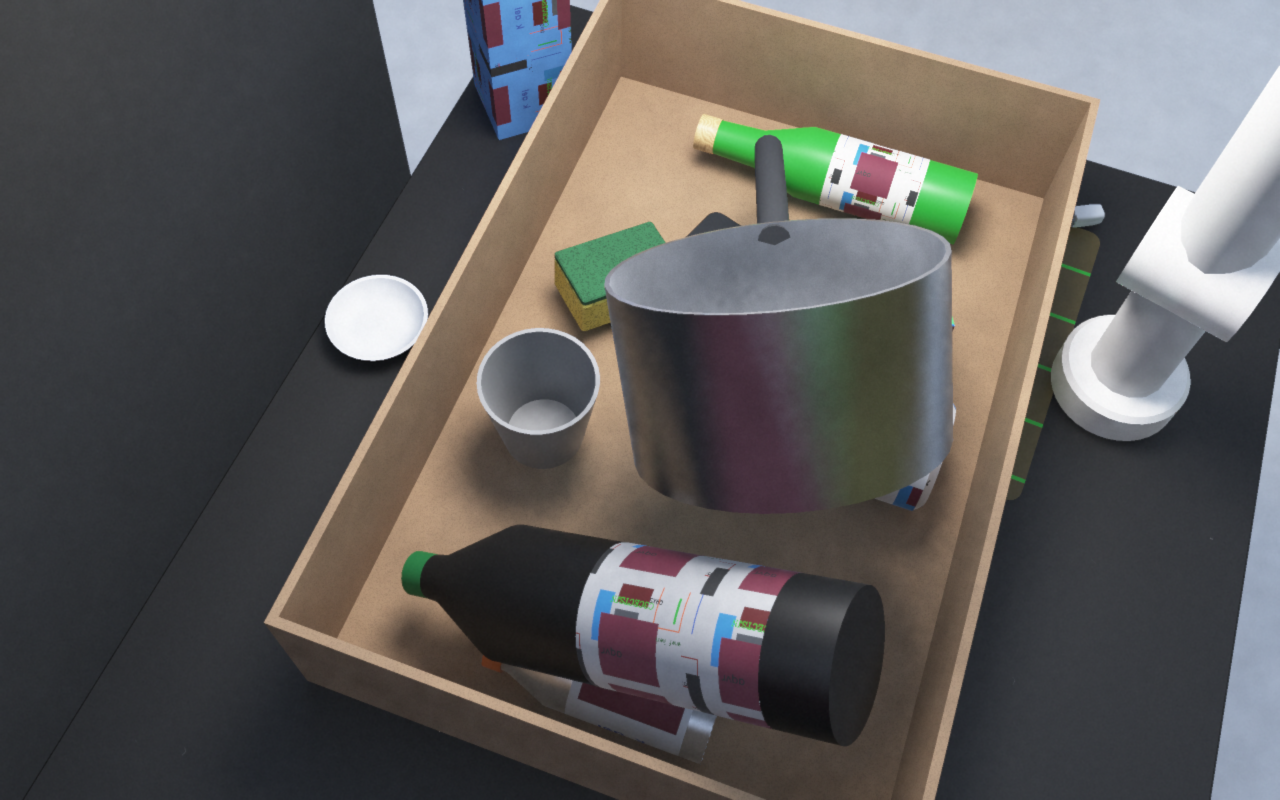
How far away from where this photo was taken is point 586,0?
2.131 meters

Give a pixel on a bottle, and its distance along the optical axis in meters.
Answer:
[853, 174], 0.982 meters

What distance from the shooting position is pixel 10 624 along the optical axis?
1028mm

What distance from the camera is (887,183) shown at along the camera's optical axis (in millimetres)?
978

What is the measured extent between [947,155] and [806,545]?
1.248 ft

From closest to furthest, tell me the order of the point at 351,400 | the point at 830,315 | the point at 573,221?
the point at 830,315 < the point at 351,400 < the point at 573,221

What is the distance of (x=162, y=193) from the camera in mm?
1028

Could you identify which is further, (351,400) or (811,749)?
(351,400)

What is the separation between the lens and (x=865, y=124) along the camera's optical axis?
1044mm

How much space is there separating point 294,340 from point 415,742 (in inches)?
26.19

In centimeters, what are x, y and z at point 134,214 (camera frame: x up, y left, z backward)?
(15.3, 41.6, -100.1)

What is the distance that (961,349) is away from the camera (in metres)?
0.967

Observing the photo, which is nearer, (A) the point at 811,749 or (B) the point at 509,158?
(A) the point at 811,749

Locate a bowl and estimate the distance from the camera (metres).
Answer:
[376,317], 0.968 metres

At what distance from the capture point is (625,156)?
3.463ft

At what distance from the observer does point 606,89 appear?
106.7 cm

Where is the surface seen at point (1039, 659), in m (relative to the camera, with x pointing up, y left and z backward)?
(-0.181, -0.278, -0.847)

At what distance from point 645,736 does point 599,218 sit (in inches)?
17.44

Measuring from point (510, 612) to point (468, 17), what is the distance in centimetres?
53.4
